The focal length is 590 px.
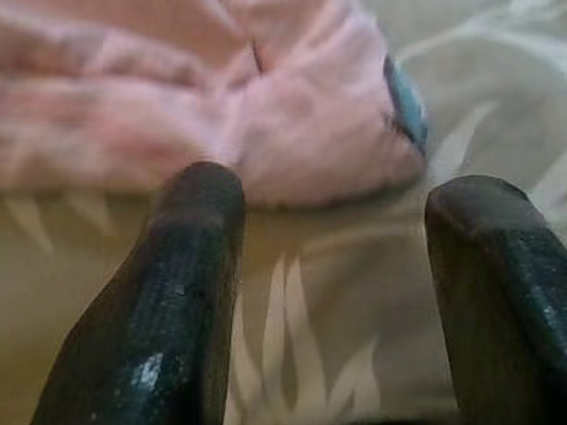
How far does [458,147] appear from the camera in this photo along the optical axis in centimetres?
22.1

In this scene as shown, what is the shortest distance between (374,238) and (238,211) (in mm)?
123

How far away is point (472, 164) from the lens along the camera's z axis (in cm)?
22.0

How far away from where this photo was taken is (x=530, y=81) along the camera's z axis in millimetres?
232

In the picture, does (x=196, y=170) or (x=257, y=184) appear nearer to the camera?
(x=196, y=170)

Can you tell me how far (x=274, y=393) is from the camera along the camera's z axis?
215mm

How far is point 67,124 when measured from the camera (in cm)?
19.7

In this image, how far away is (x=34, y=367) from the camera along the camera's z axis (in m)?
0.21

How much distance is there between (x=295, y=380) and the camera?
0.21 metres

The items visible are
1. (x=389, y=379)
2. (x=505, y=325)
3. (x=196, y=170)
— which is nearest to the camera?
(x=505, y=325)

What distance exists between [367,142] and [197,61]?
0.07 metres

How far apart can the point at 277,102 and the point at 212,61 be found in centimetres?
3.3

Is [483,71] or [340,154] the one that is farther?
[483,71]

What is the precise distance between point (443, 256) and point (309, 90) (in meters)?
0.12

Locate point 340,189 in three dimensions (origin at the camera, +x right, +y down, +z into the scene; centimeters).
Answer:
(2.0, -0.8, 20.1)

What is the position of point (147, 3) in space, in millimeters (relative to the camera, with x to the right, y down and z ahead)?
(-51, -78, 214)

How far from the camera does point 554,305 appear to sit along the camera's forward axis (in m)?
0.06

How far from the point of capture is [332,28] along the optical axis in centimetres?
20.7

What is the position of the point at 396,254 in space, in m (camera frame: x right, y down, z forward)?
(0.041, 0.015, 0.213)

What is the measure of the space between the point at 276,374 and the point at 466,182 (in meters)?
0.14

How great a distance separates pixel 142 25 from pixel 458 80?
0.12m

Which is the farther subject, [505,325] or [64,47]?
[64,47]

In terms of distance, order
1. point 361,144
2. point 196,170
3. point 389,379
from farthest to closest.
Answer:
1. point 389,379
2. point 361,144
3. point 196,170
